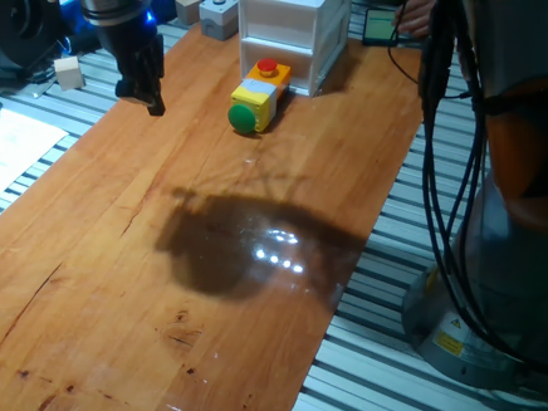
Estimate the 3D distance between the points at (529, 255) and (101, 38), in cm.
57.2
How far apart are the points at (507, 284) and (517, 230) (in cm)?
14.4
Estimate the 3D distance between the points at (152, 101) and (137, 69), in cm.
6.8
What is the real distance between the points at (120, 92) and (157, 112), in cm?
9.6
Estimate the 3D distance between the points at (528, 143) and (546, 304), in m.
0.259
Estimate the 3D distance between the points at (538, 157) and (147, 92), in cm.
50.1
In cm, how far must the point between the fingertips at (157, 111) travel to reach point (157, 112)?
1.7
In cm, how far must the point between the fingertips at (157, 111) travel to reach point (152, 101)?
3.6
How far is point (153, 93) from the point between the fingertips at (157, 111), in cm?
4.9
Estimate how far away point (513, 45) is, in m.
0.476
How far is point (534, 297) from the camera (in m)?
0.658
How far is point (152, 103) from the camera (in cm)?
81.4
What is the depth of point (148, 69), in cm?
77.0
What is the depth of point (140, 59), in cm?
75.3
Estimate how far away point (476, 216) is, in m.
0.691
